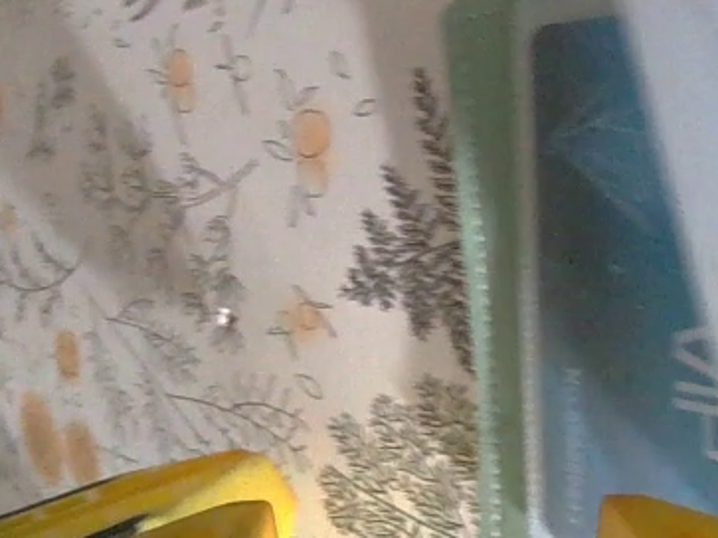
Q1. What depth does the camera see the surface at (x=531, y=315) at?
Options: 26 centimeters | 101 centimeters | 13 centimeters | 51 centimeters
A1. 13 centimeters

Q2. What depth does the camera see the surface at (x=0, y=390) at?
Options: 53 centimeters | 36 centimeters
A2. 36 centimeters

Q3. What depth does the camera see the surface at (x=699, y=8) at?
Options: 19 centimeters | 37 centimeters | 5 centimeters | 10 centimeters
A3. 10 centimeters

